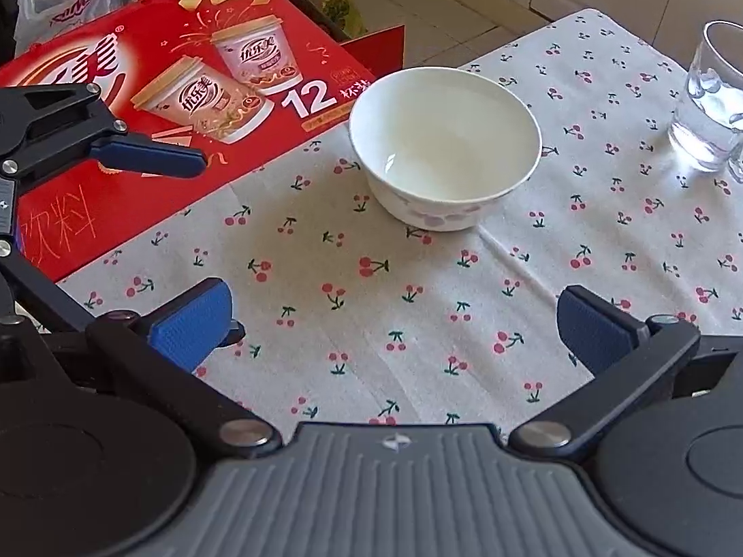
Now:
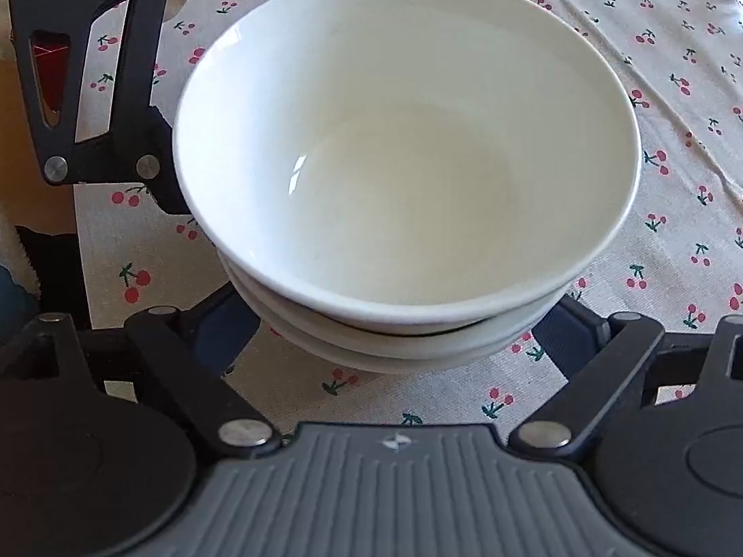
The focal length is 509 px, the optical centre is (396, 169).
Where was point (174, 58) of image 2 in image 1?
hidden
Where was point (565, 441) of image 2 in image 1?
on the gripper
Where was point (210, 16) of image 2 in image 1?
hidden
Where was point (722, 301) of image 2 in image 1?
hidden
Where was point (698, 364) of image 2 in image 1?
on the gripper
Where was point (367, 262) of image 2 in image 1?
out of view
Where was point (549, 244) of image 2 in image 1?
out of view
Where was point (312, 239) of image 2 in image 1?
out of view
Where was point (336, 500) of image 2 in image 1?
on the gripper
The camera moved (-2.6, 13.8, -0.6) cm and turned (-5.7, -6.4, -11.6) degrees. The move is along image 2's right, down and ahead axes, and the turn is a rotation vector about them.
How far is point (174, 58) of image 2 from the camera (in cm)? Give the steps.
In image 1: hidden, so can't triangulate
Depth by eye: about 25.0 cm
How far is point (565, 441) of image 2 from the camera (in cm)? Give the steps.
In image 1: it moves with the camera, so can't triangulate
Depth by eye: about 5.4 cm
